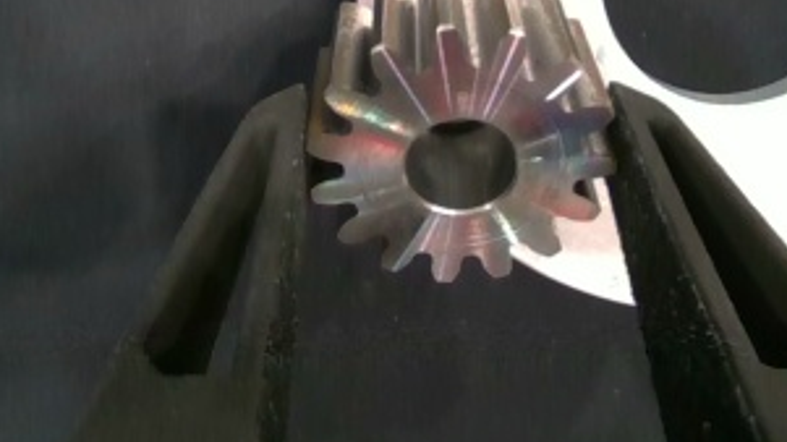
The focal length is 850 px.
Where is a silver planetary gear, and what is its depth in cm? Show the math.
Location: (464, 111)
Edges: (315, 116), (610, 116)
Apparent size = 610 - 315 = 295 px
Actual size ~ 3.9 cm
Distance = focal length * actual size / apparent size = 850 * 3.9 / 295 = 11.2 cm
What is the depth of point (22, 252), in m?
0.183
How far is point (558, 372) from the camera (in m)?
0.184
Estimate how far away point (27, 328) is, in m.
0.189
